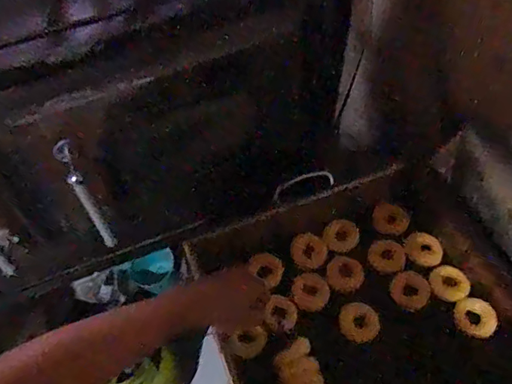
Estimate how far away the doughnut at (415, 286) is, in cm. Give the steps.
Endpoints: (389, 291), (430, 291)
Physical size: about 8.1 cm
Size in pixels = 430 - 389 = 41 px
Focal length: about 480 px
Depth = focal length * physical size / size in pixels = 480 * 8.1 / 41 = 94.8 cm
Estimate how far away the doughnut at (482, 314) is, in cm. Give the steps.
Endpoints: (453, 317), (497, 317)
Physical size: about 8.0 cm
Size in pixels = 497 - 453 = 44 px
Depth = focal length * physical size / size in pixels = 480 * 8.0 / 44 = 87.3 cm
